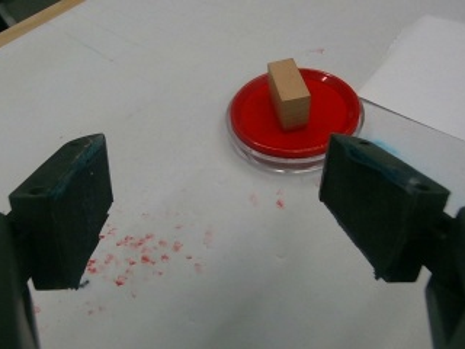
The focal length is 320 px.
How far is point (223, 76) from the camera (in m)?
0.246
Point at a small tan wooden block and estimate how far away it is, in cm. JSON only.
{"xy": [291, 98], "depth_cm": 16.3}
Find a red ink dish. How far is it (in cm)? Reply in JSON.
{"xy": [282, 150], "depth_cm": 17.2}
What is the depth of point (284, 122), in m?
0.176
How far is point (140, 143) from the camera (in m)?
0.217
